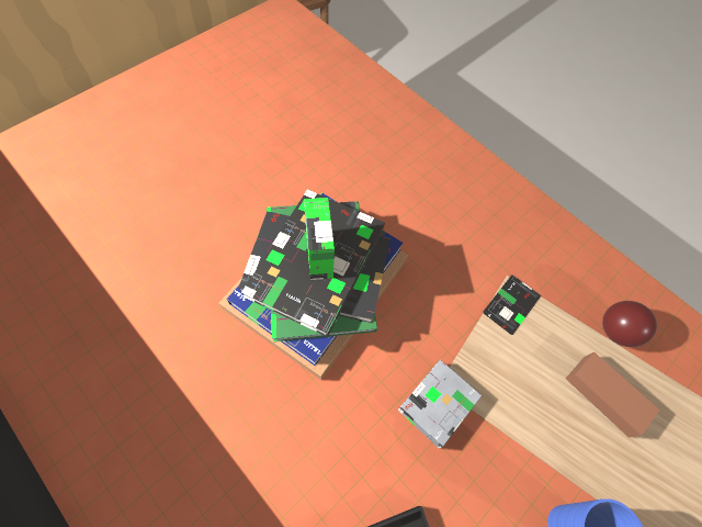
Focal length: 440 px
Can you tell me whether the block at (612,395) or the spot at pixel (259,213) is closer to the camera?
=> The block at (612,395)
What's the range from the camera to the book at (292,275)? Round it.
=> 58 centimetres
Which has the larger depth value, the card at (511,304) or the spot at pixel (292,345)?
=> The card at (511,304)
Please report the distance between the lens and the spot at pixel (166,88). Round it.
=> 83 centimetres
